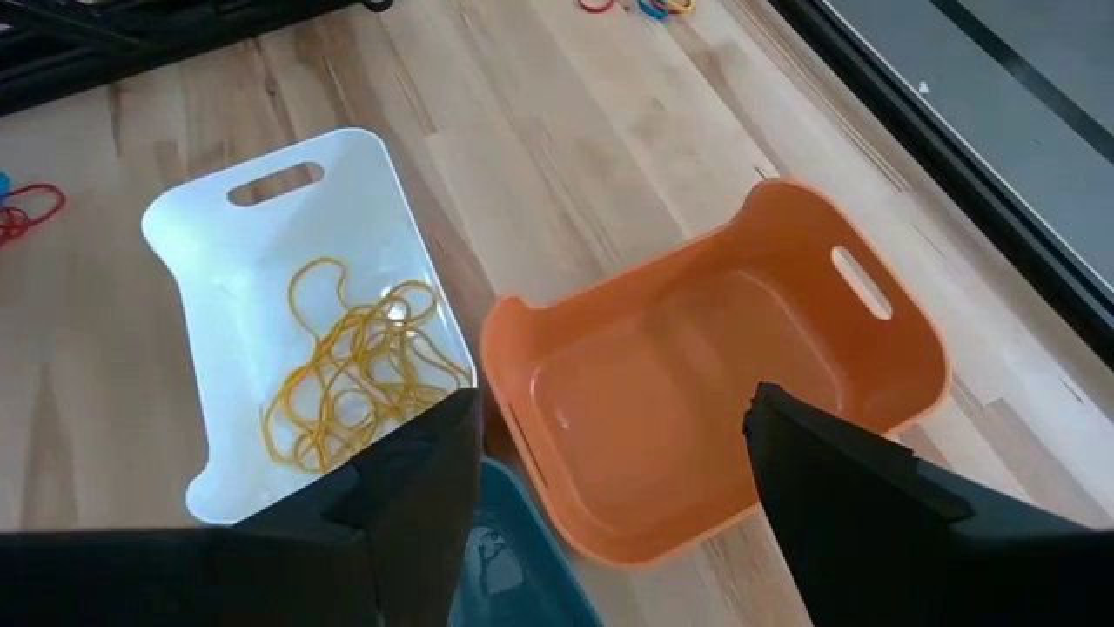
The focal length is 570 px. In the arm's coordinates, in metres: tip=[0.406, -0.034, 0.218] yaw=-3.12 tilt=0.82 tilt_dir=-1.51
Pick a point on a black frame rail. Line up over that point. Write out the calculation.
Black frame rail: at (1053, 269)
Going straight down, the gripper lands at: (609, 527)
Error right in the image ≈ 0.284 m
Error up in the image ≈ 0.150 m
Image right, in the arm's axes = (cos(yaw), sin(yaw)) = (cos(-3.12), sin(-3.12)) = (-1.000, -0.022)
Image up, in the arm's axes = (-sin(yaw), cos(yaw)) = (0.022, -1.000)
Move = error right * image right + error up * image up = 0.284 * (-1.000, -0.022) + 0.150 * (0.022, -1.000) = (-0.281, -0.156) m
New position = tip + move = (0.406, -0.034) + (-0.281, -0.156) = (0.125, -0.190) m
Length of the move = sqrt((-0.281)^2 + (-0.156)^2) = 0.321 m
Lined up already (within 0.02 m)? 0.321 >= 0.02, so no
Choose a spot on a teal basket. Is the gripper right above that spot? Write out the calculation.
Teal basket: at (516, 589)
Going straight down, the gripper lands at: (609, 527)
Error right in the image ≈ -0.051 m
Error up in the image ≈ -0.031 m
Image right, in the arm's axes = (cos(yaw), sin(yaw)) = (cos(-3.12), sin(-3.12)) = (-1.000, -0.022)
Image up, in the arm's axes = (-sin(yaw), cos(yaw)) = (0.022, -1.000)
Move = error right * image right + error up * image up = -0.051 * (-1.000, -0.022) + (-0.031) * (0.022, -1.000) = (0.050, 0.032) m
New position = tip + move = (0.406, -0.034) + (0.050, 0.032) = (0.456, -0.002) m
Length of the move = sqrt(0.050^2 + 0.032^2) = 0.059 m
Lined up (within 0.02 m)? 0.059 >= 0.02, so no
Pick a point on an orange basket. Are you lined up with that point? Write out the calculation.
Orange basket: at (629, 366)
Going straight down, the gripper lands at: (609, 527)
Error right in the image ≈ 0.015 m
Error up in the image ≈ 0.094 m
Image right, in the arm's axes = (cos(yaw), sin(yaw)) = (cos(-3.12), sin(-3.12)) = (-1.000, -0.022)
Image up, in the arm's axes = (-sin(yaw), cos(yaw)) = (0.022, -1.000)
Move = error right * image right + error up * image up = 0.015 * (-1.000, -0.022) + 0.094 * (0.022, -1.000) = (-0.013, -0.094) m
New position = tip + move = (0.406, -0.034) + (-0.013, -0.094) = (0.393, -0.128) m
Length of the move = sqrt((-0.013)^2 + (-0.094)^2) = 0.095 m
Lined up (within 0.02 m)? 0.095 >= 0.02, so no
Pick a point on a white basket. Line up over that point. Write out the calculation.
White basket: at (234, 249)
Going straight down, the gripper lands at: (609, 527)
Error right in the image ≈ -0.236 m
Error up in the image ≈ 0.165 m
Image right, in the arm's axes = (cos(yaw), sin(yaw)) = (cos(-3.12), sin(-3.12)) = (-1.000, -0.022)
Image up, in the arm's axes = (-sin(yaw), cos(yaw)) = (0.022, -1.000)
Move = error right * image right + error up * image up = -0.236 * (-1.000, -0.022) + 0.165 * (0.022, -1.000) = (0.240, -0.160) m
New position = tip + move = (0.406, -0.034) + (0.240, -0.160) = (0.646, -0.194) m
Length of the move = sqrt(0.240^2 + (-0.160)^2) = 0.288 m
Lined up already (within 0.02 m)? 0.288 >= 0.02, so no
